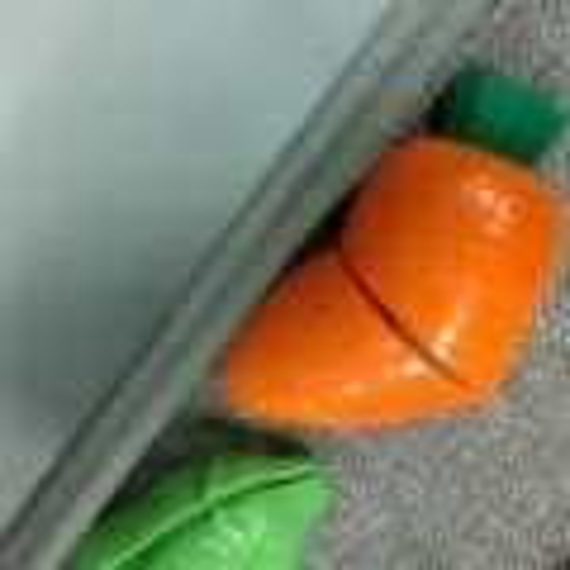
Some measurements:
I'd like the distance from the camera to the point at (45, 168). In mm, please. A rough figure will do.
167 mm.

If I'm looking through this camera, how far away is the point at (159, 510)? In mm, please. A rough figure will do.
141 mm.

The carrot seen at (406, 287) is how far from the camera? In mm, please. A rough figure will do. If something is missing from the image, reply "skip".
110 mm.

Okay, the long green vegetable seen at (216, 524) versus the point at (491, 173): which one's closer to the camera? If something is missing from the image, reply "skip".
The point at (491, 173).

